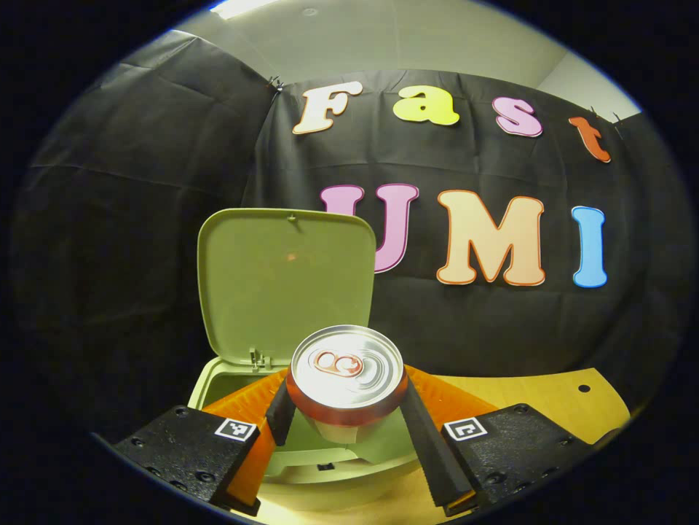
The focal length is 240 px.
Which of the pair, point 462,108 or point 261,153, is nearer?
point 462,108

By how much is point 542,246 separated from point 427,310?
0.442 metres

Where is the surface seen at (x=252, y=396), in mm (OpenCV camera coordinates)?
(-50, 78, 92)

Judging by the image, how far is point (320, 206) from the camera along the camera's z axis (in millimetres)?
771

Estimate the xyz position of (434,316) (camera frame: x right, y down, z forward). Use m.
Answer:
(0.259, 0.188, 0.652)

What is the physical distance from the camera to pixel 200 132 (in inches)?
21.41

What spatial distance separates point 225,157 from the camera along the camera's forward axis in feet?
2.328

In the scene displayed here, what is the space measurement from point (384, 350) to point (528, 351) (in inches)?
29.12

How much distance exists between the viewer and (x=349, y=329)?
129 millimetres

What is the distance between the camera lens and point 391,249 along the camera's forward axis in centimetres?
69.1

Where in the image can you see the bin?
[322,445]

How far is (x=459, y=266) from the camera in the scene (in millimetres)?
625

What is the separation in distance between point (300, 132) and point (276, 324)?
90.9 centimetres

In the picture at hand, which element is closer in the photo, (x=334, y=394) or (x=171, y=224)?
(x=334, y=394)

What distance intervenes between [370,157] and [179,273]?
780 mm

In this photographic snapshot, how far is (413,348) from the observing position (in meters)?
0.676

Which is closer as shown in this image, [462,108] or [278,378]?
[278,378]

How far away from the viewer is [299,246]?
24.2cm
